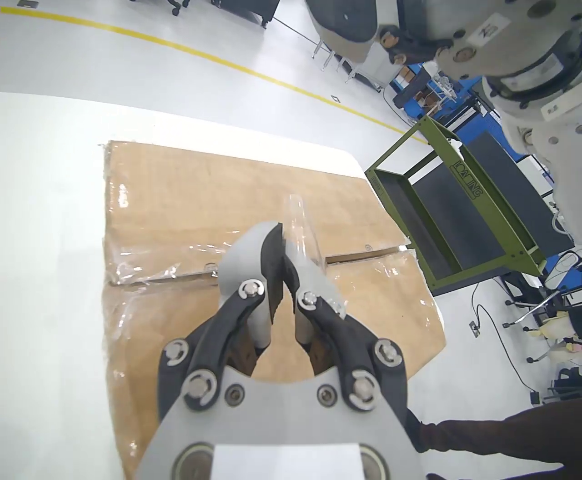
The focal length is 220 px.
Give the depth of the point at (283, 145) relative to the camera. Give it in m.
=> 0.52 m.
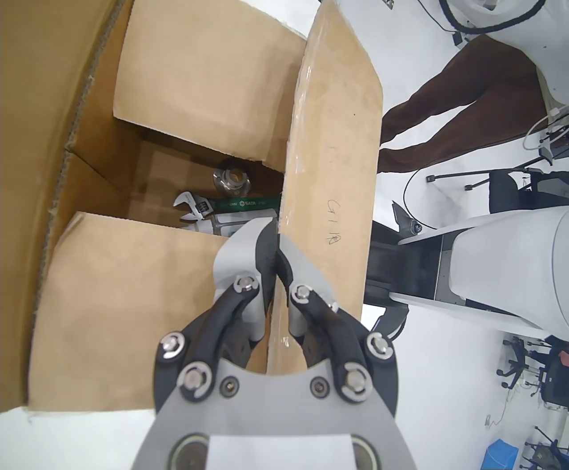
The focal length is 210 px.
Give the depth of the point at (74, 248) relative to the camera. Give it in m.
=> 0.13 m.
